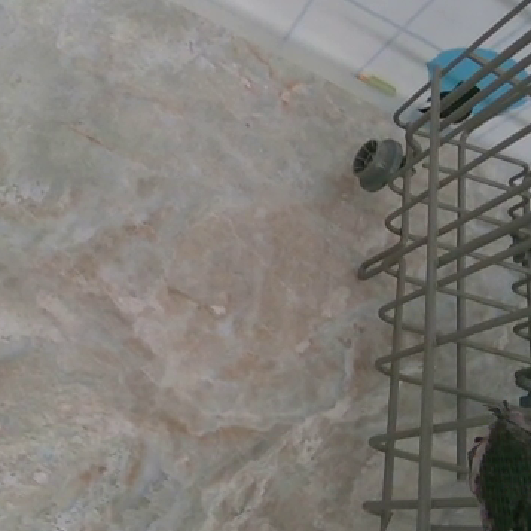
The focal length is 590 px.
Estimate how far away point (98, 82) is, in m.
0.34
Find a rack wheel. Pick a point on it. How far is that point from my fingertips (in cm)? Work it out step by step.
Where the fingertips would meet: pixel (204, 450), depth ≈ 9.6 cm
Rack wheel: pixel (378, 161), depth ≈ 36.5 cm
Ahead = object depth - fingertip depth = 36.5 - 9.6 = 26.9 cm
Right of the fingertips ≈ 11.3 cm
Down from the fingertips ≈ -8.8 cm
Straight-line distance = sqrt(ahead^2 + right^2 + down^2) = sqrt(26.9^2 + 11.3^2 + (-8.8)^2) = 30.5 cm
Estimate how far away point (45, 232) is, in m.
0.29
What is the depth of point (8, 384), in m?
0.26
